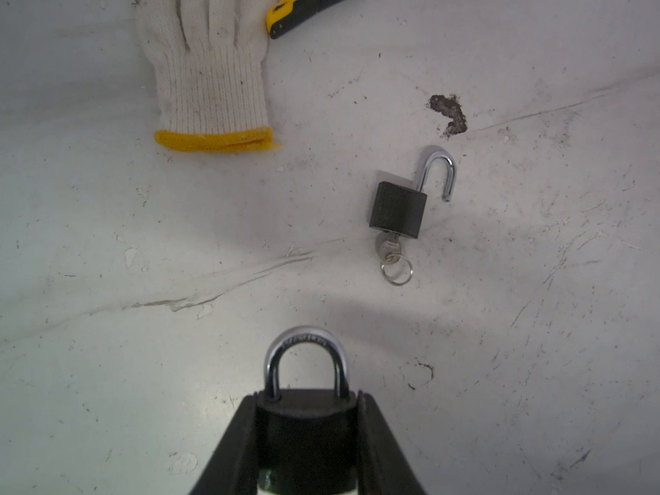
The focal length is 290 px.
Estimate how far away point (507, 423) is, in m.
0.208
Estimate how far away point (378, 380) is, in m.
0.197
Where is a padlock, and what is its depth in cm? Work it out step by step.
Pixel: (306, 419)
Endpoints: (257, 412), (356, 412)
Size in pixels = 356 − 257 = 99 px
Physical size ≈ 2.9 cm
Depth = focal length × physical size / size in pixels = 290 × 2.9 / 99 = 8.5 cm
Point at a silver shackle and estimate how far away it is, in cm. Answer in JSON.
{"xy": [300, 334], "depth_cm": 8.9}
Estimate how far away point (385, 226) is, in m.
0.182
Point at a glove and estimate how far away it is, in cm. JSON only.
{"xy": [204, 39], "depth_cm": 16.5}
